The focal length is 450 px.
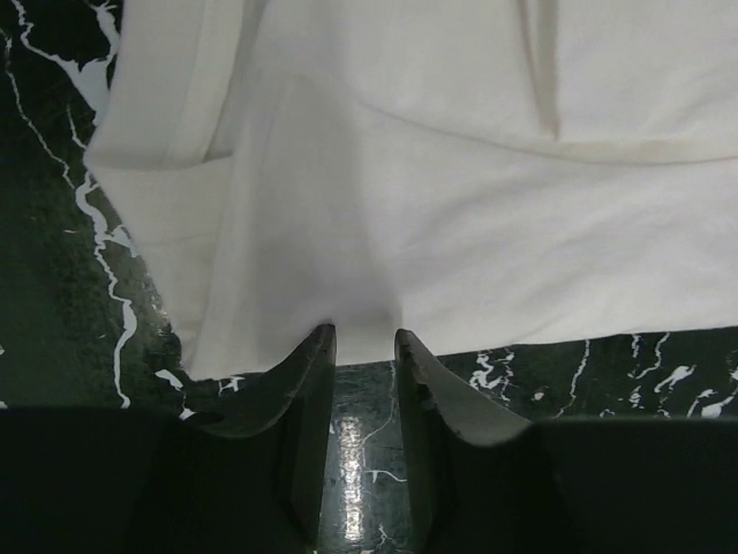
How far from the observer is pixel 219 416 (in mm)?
74

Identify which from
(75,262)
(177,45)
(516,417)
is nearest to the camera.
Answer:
(516,417)

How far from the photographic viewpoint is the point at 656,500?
0.030 meters

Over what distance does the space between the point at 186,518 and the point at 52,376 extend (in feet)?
0.508

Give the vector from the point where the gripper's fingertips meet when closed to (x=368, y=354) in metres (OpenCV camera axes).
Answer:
(0.001, 0.009, 0.022)

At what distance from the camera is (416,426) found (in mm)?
89

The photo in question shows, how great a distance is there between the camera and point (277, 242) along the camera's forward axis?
0.147 m

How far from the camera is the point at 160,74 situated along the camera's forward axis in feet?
0.400

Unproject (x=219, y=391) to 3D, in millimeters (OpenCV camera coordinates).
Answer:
(-60, 44, 177)

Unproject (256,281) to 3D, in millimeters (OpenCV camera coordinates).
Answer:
(-38, 0, 151)

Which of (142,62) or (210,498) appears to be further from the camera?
(142,62)

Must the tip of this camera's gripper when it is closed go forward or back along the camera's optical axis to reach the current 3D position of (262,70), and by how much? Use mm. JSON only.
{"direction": "back", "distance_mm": 22}

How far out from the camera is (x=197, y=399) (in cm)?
17.7

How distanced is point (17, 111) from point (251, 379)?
113mm

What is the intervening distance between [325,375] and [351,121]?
0.074 metres

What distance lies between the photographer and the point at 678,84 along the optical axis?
0.144 m

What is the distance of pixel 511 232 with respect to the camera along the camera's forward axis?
0.158m

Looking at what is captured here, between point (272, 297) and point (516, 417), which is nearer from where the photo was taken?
point (516, 417)

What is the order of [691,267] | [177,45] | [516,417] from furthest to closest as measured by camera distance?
[691,267]
[177,45]
[516,417]

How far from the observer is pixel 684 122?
0.492ft

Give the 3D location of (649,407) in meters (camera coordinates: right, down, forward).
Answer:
(0.150, 0.068, 0.239)

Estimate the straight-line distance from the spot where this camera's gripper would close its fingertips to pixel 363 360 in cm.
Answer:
2.6

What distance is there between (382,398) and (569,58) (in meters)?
0.144

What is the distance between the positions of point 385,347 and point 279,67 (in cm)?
10.1

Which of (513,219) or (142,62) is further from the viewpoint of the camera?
(513,219)

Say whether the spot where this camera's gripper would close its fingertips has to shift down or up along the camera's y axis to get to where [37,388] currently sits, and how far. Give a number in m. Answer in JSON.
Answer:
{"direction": "down", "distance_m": 0.019}

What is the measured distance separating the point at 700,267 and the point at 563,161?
78mm
